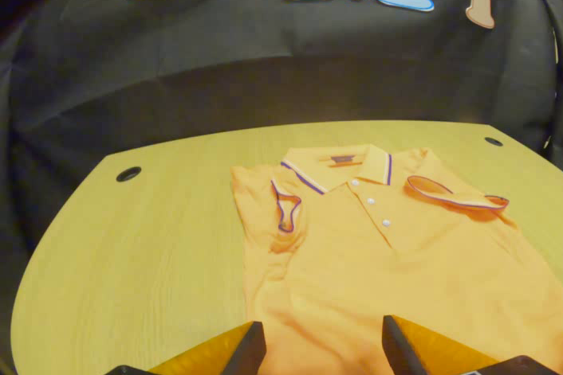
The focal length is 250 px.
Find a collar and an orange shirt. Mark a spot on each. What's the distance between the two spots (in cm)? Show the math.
Collar: at (324, 166), depth: about 36.9 cm
Orange shirt: at (377, 239), depth: about 25.9 cm
Gap across the image: about 12.1 cm
Depth gap = 36.9 - 25.9 = 11.0 cm
Straight-line distance = sqrt(gap across the image^2 + depth gap^2) = sqrt(12.1^2 + 11.0^2) = 16.4 cm
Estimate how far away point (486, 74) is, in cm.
47.5
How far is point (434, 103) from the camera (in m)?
0.565
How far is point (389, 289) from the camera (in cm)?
20.8
